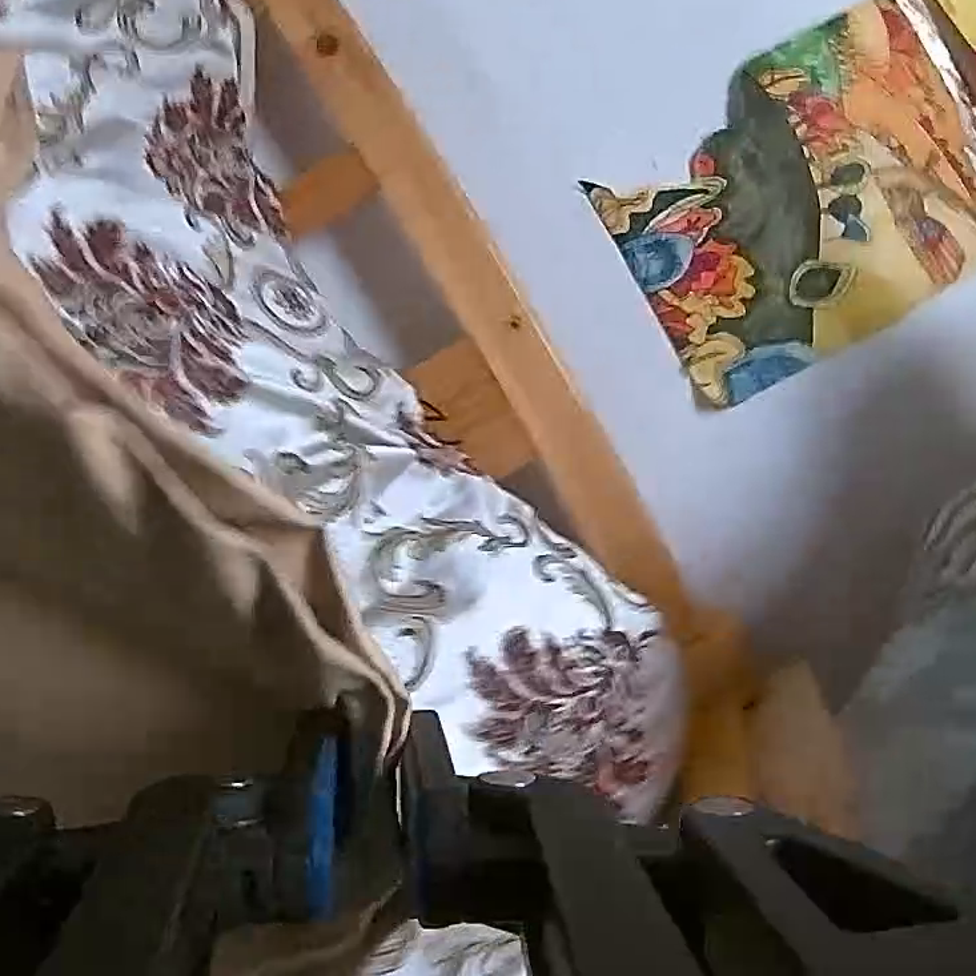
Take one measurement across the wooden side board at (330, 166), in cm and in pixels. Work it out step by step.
Physical size ~ 13.5 cm
Edge pixels: (287, 198), (411, 108)
Apparent size = sqrt((411 - 287)**2 + (198 - 108)**2) = 153 px
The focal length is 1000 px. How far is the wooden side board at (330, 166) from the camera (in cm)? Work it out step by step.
Distance = focal length * physical size / apparent size = 1000 * 13.5 / 153 = 88.2 cm
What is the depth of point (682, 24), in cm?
80.3
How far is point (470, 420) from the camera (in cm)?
87.4
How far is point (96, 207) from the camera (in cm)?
64.0
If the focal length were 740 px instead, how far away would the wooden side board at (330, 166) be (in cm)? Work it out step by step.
Distance = focal length * physical size / apparent size = 740 * 13.5 / 153 = 65.3 cm
